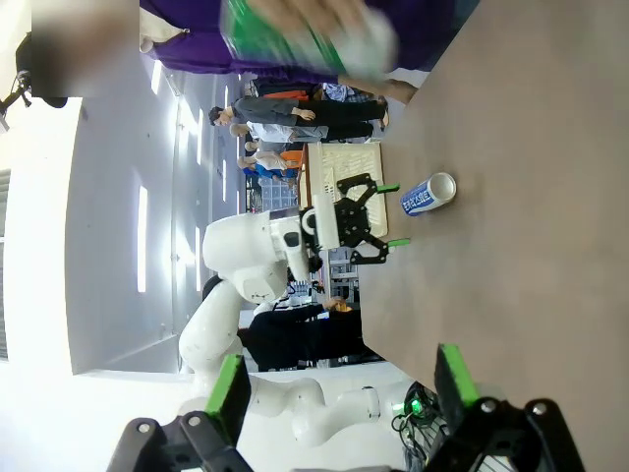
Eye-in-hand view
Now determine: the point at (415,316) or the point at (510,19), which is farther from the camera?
The point at (415,316)
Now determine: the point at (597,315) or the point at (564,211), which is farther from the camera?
The point at (564,211)
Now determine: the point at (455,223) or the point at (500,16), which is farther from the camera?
The point at (455,223)
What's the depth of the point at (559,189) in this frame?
0.301 metres
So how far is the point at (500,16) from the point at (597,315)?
0.367 metres
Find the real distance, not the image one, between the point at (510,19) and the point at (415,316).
0.639 metres
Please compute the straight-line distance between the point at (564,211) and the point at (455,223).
0.286 metres
